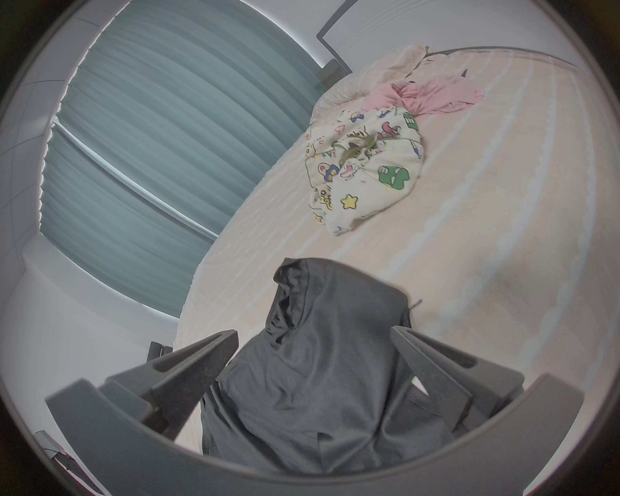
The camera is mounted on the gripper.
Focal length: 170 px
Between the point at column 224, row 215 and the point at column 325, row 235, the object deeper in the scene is the point at column 224, row 215.
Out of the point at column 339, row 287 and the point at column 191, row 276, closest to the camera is the point at column 339, row 287.
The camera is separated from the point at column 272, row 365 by 0.215 meters.
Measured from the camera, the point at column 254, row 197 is 0.913 meters away.
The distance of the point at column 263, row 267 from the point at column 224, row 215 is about 1.321 meters.
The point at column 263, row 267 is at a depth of 0.400 meters.
